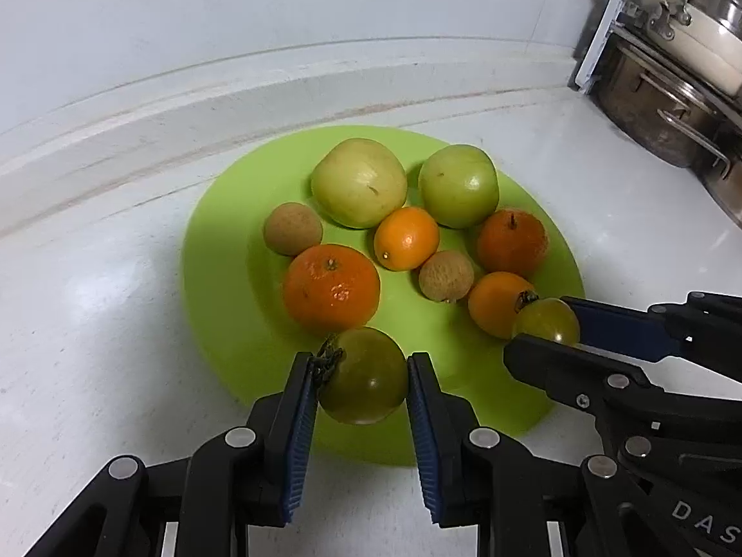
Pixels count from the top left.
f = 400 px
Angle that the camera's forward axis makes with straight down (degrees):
38
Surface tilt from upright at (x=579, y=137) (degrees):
90
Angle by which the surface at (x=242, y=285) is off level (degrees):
16
